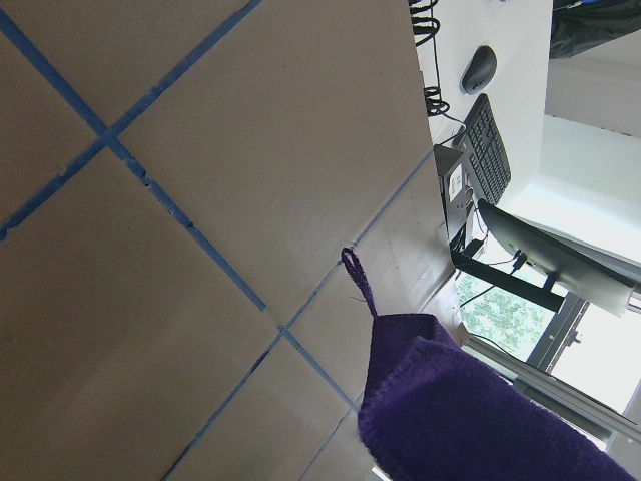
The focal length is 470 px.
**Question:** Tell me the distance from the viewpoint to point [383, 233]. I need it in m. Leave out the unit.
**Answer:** 0.797

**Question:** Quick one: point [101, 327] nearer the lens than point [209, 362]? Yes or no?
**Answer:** yes

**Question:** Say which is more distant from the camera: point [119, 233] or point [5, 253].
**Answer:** point [119, 233]

